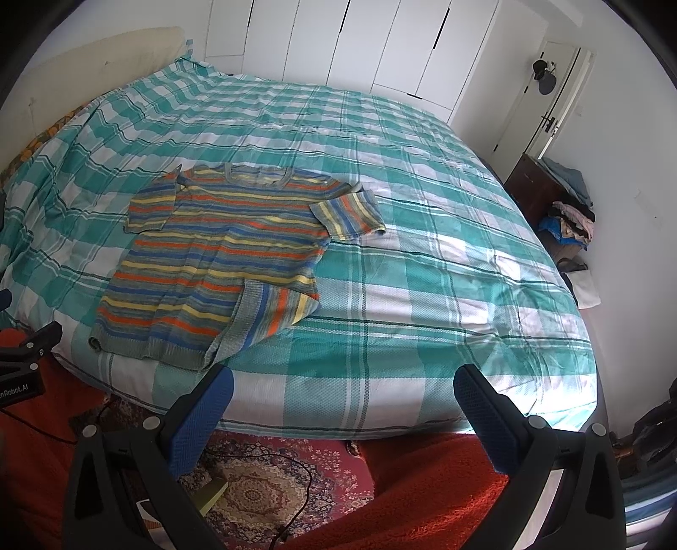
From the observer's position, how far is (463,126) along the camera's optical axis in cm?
229.3

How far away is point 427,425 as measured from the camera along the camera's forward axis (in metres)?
0.32

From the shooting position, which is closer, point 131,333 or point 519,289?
point 131,333

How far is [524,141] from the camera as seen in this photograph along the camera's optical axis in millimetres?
1896

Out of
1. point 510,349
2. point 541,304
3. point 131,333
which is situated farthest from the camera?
point 541,304

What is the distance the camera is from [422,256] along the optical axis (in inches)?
19.09

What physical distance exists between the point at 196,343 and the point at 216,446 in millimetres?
490

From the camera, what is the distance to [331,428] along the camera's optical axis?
291 millimetres

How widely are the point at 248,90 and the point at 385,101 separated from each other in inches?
31.09

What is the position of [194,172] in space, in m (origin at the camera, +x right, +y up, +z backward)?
(-0.359, 0.290, -0.516)

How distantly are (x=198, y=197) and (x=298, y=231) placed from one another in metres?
0.24

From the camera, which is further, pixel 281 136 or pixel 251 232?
pixel 281 136

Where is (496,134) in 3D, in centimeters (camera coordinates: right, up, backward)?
(184.0, 186.6, -228.2)

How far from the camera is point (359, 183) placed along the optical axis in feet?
1.93

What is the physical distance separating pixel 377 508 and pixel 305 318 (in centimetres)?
25.8

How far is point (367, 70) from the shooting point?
1.60 meters

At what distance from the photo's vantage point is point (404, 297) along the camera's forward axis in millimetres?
415
